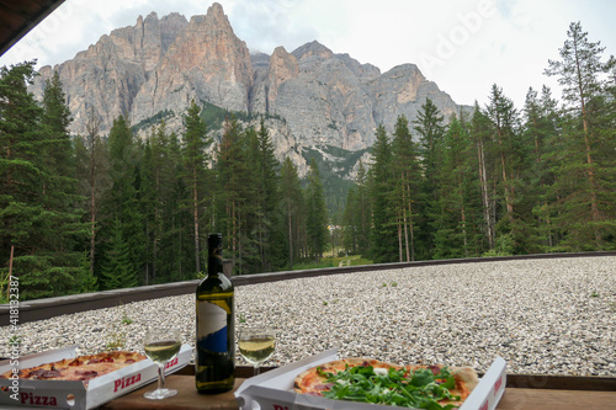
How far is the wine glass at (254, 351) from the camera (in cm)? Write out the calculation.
Endpoints: (256, 326), (256, 375)
True size ≈ 17.4 cm
Apparent size = 375 - 326 = 49 px
Focal length ≈ 340 px
Depth = focal length · true size / apparent size = 340 · 17.4 / 49 = 120.7 cm
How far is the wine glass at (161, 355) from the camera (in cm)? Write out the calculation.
Endpoints: (162, 328), (161, 400)
True size ≈ 24.2 cm
Apparent size = √((162 - 161)² + (400 - 328)²) = 72 px
Depth = focal length · true size / apparent size = 340 · 24.2 / 72 = 114.3 cm
